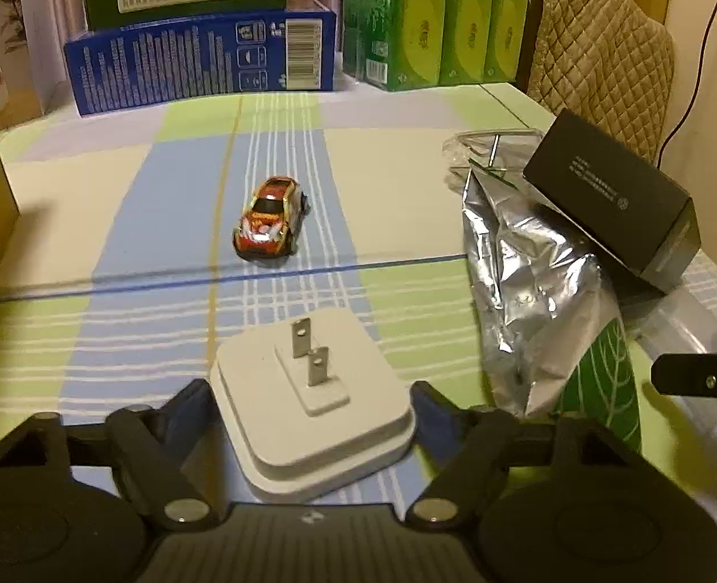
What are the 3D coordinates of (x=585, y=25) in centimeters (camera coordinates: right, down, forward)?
(39.1, -42.9, 52.5)

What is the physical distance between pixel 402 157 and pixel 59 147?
0.311 meters

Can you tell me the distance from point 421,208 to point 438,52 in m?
0.282

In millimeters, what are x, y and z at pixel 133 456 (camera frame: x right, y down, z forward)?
(-44, 33, 71)

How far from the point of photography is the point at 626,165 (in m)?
0.156

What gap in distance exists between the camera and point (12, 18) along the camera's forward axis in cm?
25.9

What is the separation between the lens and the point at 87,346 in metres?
0.167

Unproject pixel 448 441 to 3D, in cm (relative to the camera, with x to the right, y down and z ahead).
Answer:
(2.7, 4.3, 11.5)

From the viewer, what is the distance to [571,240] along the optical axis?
0.603ft

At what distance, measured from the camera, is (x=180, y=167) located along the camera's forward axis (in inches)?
11.18

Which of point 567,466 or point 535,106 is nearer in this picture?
point 567,466

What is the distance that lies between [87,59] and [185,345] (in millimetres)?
349

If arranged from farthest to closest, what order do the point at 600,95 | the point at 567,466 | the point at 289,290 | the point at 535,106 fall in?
1. the point at 600,95
2. the point at 535,106
3. the point at 289,290
4. the point at 567,466

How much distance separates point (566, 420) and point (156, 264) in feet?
0.669

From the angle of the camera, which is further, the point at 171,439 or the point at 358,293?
the point at 358,293

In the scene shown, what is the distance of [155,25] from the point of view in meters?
0.314

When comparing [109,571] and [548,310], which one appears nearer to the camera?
[109,571]

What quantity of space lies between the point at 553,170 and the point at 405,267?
0.305ft

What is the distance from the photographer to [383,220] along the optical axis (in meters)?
0.256

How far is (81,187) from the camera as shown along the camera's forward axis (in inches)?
10.19

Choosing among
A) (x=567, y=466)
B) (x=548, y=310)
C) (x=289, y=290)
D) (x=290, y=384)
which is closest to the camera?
(x=567, y=466)

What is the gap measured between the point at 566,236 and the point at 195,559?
19.6 cm

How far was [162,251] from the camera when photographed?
218 millimetres
